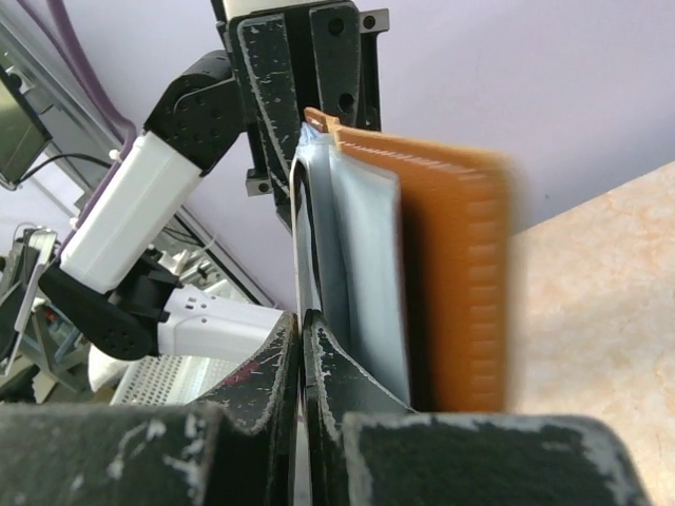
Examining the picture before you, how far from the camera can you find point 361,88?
226 mm

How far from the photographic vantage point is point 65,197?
3390 millimetres

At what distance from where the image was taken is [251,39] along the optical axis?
0.695 ft

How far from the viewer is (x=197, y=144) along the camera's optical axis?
1.074ft

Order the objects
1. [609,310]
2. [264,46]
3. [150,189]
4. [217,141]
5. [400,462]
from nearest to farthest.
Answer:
[400,462]
[264,46]
[217,141]
[150,189]
[609,310]

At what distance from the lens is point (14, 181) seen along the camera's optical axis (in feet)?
2.307

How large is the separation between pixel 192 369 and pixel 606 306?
0.723m

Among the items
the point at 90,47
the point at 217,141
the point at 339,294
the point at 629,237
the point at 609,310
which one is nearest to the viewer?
the point at 339,294

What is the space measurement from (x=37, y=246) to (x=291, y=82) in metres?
0.559

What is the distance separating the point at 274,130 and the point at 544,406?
16.33 inches

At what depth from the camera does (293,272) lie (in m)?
0.819

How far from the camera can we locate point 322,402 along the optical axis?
0.076 metres

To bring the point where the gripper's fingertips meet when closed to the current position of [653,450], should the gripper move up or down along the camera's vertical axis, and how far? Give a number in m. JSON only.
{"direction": "down", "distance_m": 0.146}

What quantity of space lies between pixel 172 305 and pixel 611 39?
24.20 inches

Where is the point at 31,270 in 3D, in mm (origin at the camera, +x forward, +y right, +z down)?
(559, -392, 22)

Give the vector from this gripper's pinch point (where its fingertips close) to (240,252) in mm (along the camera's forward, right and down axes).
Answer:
(649, -160, -22)

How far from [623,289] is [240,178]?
53.8 centimetres

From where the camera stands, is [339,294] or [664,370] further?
[664,370]

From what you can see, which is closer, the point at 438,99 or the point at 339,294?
the point at 339,294

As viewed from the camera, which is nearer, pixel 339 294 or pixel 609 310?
pixel 339 294

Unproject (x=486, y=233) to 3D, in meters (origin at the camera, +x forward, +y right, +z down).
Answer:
(0.082, 0.026, -0.003)

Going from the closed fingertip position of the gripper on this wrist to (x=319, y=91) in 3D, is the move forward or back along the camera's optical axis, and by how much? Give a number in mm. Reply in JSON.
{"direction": "forward", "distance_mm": 71}

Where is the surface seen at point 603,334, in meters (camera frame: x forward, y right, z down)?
(0.493, 0.281, 0.087)

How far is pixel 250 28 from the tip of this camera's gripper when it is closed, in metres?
0.143

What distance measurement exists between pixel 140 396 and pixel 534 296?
712 mm

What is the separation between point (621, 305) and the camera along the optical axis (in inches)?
19.94

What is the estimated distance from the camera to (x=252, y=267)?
813mm
